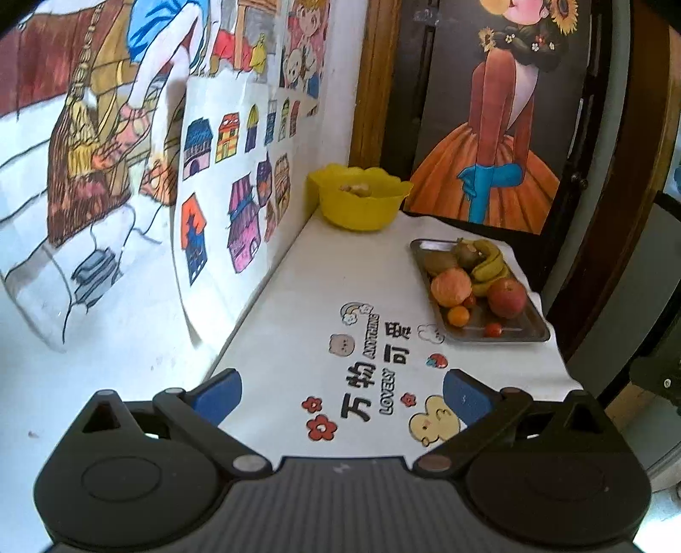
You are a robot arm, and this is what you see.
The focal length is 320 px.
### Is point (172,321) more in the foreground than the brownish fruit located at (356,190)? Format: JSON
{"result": true}

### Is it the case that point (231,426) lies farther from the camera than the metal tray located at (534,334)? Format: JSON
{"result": false}

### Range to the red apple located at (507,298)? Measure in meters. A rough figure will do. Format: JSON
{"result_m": 0.44}

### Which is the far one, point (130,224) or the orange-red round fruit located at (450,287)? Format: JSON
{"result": "orange-red round fruit located at (450,287)"}

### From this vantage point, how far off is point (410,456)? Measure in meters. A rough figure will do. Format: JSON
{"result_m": 0.28}

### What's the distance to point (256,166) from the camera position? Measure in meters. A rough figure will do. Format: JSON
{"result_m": 0.34}

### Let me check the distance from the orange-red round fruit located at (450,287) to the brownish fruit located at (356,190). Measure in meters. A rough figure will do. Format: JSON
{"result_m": 0.27}

